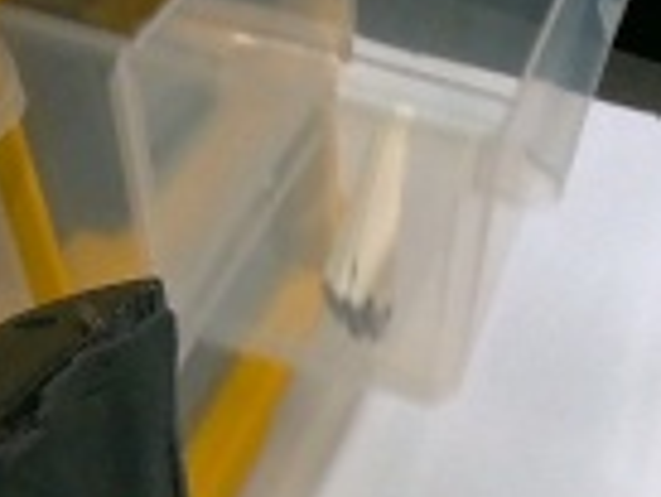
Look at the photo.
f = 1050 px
Give me the range from the camera to the surface at column 262, row 219. (in centimeters) Tell me briefly.

21.7 centimeters from the camera.

Give me the range from the camera to the surface at column 441, row 50. (in centimeters) Tell me briefly.

30.8 centimeters from the camera.

Give me the range from the camera to the surface at column 378, row 214. (in centimeters) Tell me briefly.

20.4 centimeters from the camera.

Give me the range from the camera to the surface at column 552, row 431. (in centimeters) Tell me briefly.

37.1 centimeters from the camera.

Give me the range from the camera to the surface at column 171, row 262. (in centimeters) Tell me briefly.

23.4 centimeters from the camera.

Give me the range from the camera to the surface at column 219, row 195. (in centimeters) Tell me briefly.

21.8 centimeters from the camera.

